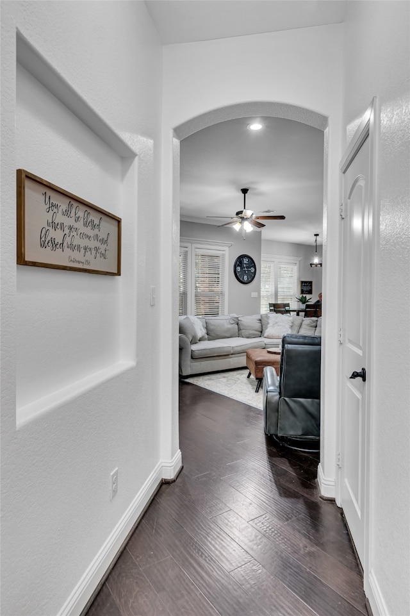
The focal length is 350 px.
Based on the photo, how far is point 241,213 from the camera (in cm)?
524

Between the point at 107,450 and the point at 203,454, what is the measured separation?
1364 millimetres

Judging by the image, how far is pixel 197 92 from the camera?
2.37 m

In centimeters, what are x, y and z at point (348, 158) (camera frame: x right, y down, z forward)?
(77, -80, 189)

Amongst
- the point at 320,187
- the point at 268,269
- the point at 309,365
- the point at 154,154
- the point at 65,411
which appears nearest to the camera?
the point at 65,411

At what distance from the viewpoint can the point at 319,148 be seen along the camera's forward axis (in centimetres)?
401

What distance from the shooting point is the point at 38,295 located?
4.11ft

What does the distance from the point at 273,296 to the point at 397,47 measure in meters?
9.65

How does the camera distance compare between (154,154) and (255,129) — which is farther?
(255,129)

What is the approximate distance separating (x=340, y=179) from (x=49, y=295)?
70.8 inches

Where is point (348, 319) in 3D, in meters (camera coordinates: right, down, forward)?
(0.80, 0.06, 1.96)

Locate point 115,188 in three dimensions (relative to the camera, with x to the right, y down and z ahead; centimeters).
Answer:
(-48, -64, 188)

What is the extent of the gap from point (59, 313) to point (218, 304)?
6.38 m

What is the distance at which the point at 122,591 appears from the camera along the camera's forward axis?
1.50 metres

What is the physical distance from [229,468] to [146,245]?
1.71 metres

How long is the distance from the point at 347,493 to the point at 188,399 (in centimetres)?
260

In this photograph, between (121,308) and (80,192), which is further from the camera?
(121,308)

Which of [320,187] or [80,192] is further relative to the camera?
[320,187]

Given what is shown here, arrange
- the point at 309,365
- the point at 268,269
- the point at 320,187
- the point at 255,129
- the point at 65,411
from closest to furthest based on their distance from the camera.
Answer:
the point at 65,411 < the point at 309,365 < the point at 255,129 < the point at 320,187 < the point at 268,269

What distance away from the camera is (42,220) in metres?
1.22

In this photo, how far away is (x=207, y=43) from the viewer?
7.67 ft

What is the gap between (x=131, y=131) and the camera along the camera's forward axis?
1868 mm

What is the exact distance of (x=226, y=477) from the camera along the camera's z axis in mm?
2471
